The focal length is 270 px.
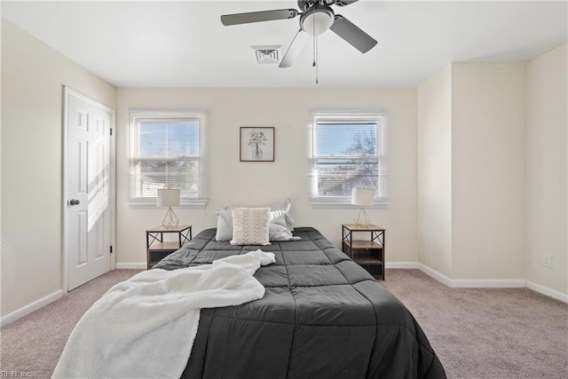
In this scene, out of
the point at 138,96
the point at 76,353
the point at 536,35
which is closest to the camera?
the point at 76,353

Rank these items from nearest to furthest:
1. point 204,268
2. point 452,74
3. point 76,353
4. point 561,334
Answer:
point 76,353 → point 204,268 → point 561,334 → point 452,74

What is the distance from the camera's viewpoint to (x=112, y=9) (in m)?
2.16

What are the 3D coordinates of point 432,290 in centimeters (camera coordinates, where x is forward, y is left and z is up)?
(302, -164, -111)

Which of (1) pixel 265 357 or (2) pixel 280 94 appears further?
(2) pixel 280 94

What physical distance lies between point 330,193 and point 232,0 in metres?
2.55

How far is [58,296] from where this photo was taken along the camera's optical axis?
111 inches

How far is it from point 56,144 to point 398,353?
11.4ft

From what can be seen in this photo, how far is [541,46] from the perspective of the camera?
9.23 ft

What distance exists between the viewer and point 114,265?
375cm

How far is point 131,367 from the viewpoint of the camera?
1.19 m

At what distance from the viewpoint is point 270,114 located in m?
3.83

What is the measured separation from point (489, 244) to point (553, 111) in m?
1.54

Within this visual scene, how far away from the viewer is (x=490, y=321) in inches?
91.4

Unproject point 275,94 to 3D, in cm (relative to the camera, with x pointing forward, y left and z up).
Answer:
(383, 12, 132)

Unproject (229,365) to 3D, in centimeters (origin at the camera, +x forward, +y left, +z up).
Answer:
(123, 24, -79)

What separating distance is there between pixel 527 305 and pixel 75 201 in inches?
189

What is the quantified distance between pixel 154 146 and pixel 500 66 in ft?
14.5

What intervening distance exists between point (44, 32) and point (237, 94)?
79.7 inches

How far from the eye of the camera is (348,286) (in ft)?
5.32

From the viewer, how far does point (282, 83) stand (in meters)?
3.68

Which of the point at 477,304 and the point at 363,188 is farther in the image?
the point at 363,188
